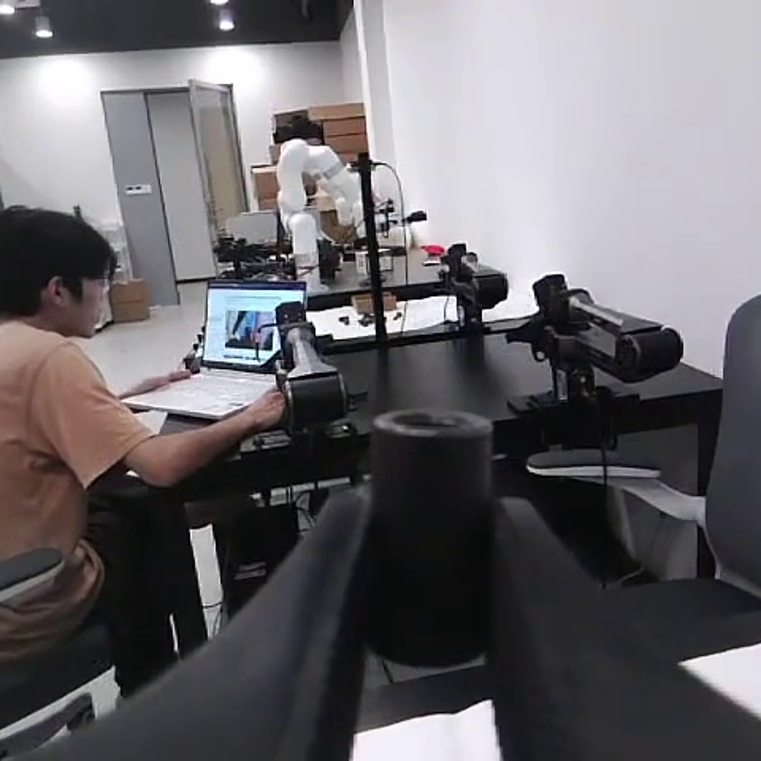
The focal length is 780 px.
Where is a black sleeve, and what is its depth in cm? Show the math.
Location: (430, 478)
Opposite edges: (425, 666), (433, 411)
Size in pixels = √((433 - 425)² + (666 - 411)²) = 255 px
Real size ≈ 3.6 cm
Depth = focal length · real size / size in pixels = 780 · 3.6 / 255 = 11.0 cm
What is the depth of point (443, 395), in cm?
171.6
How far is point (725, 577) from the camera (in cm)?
146.7
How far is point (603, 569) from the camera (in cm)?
223.1
